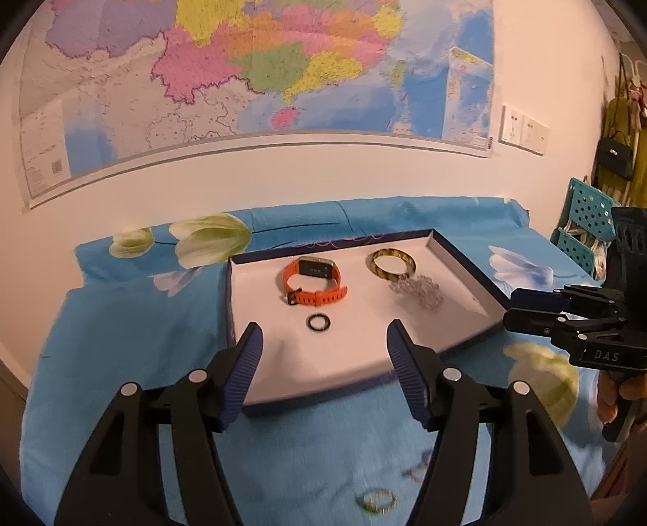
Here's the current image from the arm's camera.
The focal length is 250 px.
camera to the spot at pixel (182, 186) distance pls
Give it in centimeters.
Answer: 31.2 centimeters
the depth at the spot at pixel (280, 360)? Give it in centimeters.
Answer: 21.2 centimeters
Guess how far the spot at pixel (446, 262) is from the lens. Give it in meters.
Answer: 0.338 meters
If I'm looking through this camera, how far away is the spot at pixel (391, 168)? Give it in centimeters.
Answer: 39.0 centimeters
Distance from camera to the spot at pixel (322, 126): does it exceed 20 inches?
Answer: no
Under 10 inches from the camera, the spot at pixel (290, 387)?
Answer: yes
